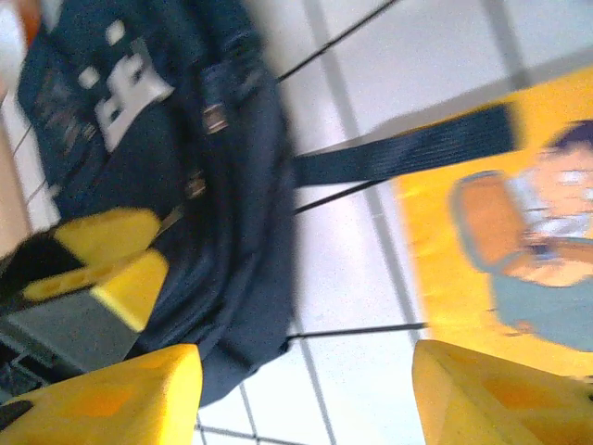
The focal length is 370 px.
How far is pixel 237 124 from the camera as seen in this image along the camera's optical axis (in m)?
0.260

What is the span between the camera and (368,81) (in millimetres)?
238

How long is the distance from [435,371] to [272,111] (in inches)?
8.61

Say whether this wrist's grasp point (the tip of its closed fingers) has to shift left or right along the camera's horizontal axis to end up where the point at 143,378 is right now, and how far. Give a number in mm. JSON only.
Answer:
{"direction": "left", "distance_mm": 32}

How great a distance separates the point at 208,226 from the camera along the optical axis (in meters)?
0.270

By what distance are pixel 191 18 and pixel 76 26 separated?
15.5cm

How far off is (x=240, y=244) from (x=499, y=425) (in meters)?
0.223

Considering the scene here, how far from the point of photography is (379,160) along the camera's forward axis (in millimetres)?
228

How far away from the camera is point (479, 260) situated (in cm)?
19.8

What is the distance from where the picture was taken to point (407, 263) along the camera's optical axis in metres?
0.240

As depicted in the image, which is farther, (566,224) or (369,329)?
(369,329)

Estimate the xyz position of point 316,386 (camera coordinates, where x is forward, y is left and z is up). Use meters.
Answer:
(0.306, -0.017, -0.134)

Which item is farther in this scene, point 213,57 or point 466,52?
point 213,57

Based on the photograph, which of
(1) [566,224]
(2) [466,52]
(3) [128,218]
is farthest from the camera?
(3) [128,218]

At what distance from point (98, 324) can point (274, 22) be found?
240 millimetres

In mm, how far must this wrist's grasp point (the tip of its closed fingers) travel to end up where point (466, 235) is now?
145

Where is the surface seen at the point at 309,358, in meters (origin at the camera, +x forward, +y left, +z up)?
(0.306, -0.011, -0.110)

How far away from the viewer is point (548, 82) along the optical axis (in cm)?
16.8

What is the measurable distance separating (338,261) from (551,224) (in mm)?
138

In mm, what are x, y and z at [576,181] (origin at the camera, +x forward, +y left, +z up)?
(166, -129, 21)

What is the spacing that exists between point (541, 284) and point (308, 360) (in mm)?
188

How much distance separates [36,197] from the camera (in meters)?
0.663

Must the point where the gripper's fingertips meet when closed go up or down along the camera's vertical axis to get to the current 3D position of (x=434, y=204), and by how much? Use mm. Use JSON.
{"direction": "up", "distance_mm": 47}

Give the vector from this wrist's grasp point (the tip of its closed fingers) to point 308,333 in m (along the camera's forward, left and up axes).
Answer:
(0.209, -0.008, -0.054)

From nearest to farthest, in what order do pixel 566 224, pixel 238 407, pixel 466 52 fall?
pixel 566 224, pixel 466 52, pixel 238 407

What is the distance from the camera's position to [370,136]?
243 mm

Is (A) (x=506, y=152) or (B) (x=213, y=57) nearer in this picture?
(A) (x=506, y=152)
